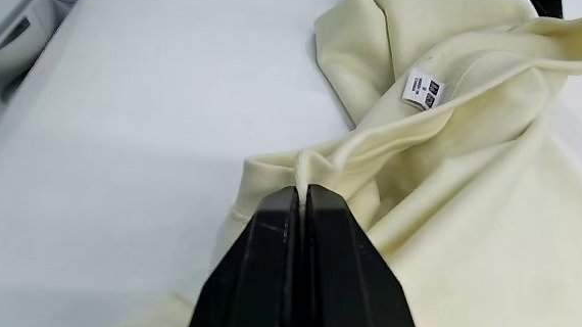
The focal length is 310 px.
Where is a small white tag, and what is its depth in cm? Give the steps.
Pixel: (423, 90)
Edge pixels: (406, 82), (440, 99)
Size in the image = sqrt((440 - 406)^2 + (99 - 82)^2) = 38 px
Physical size: about 1.7 cm
Distance = focal length * physical size / size in the image = 310 * 1.7 / 38 = 13.9 cm
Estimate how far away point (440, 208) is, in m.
0.11
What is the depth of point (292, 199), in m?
0.09
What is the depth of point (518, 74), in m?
0.15
